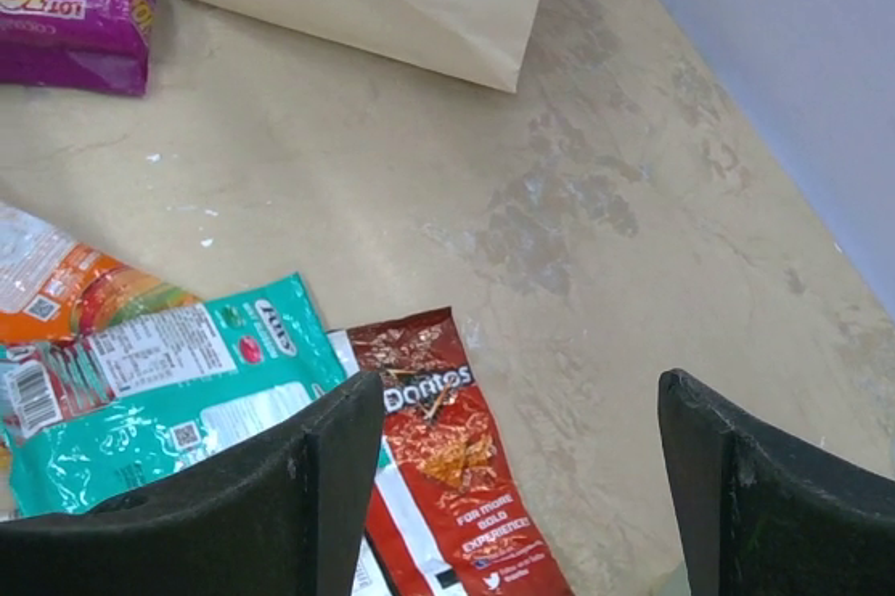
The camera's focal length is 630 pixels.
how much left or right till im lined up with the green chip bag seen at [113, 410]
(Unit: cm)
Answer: left by 19.8 cm
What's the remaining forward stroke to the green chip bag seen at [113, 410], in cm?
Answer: 7.2 cm
